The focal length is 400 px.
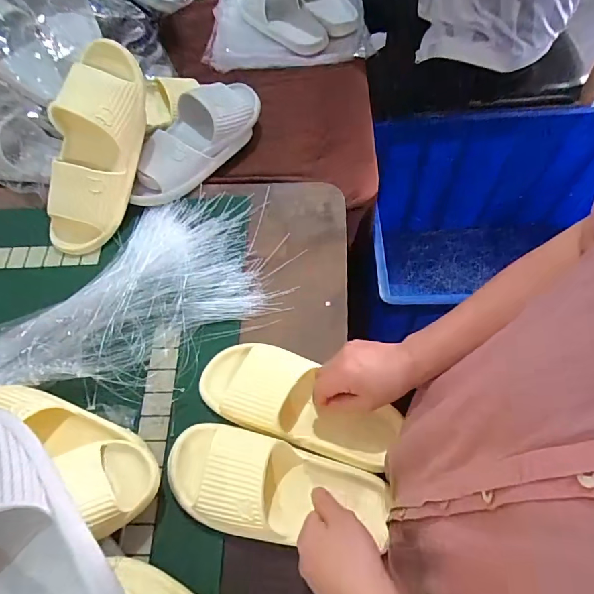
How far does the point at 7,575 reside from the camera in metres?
0.35

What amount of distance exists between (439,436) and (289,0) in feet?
3.19

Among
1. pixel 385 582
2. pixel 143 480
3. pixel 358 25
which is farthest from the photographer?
pixel 358 25

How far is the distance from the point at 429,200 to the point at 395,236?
146mm

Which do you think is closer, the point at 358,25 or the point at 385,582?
the point at 385,582

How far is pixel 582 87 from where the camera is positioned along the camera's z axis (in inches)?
37.02

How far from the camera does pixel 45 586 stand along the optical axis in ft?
1.14

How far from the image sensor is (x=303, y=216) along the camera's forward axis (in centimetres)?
64.3

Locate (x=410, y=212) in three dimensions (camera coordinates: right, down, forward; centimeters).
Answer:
(32.2, -23.9, 114.5)

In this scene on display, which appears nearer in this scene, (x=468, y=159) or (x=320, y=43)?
(x=320, y=43)

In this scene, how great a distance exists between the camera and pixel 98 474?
16.90 inches

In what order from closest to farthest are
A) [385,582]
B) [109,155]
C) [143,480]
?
[385,582] → [143,480] → [109,155]

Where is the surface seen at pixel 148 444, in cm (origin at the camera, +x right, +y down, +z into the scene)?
(-18.9, 18.7, 51.4)

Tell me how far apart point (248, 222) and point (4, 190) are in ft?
1.55

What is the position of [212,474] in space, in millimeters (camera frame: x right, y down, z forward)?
(-96, 203, 461)

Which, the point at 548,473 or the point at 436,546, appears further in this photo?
the point at 436,546

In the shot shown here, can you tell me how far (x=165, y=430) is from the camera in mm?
524

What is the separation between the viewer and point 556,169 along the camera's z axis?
3.548 ft

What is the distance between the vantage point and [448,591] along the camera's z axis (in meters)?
0.30

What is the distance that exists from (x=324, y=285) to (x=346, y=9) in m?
0.79

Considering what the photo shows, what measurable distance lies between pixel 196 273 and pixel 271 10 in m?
0.66

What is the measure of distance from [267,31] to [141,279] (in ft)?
2.14

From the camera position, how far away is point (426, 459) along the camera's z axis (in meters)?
0.35
